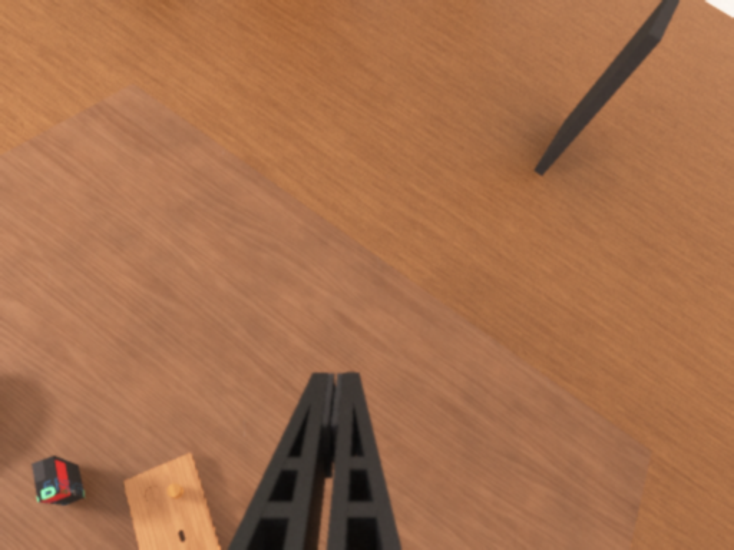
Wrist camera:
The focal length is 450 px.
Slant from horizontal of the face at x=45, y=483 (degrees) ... 0 deg
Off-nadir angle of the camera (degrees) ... 32 deg
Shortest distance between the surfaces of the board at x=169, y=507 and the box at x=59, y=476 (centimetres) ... 3 centimeters
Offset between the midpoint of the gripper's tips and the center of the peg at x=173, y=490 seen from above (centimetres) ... 8 centimeters
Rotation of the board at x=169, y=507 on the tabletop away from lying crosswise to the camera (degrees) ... 64 deg
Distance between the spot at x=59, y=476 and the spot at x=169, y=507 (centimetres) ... 10 centimeters
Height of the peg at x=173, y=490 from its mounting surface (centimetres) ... 3 centimeters
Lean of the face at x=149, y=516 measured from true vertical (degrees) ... 90 deg
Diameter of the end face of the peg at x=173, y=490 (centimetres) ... 1 centimeter
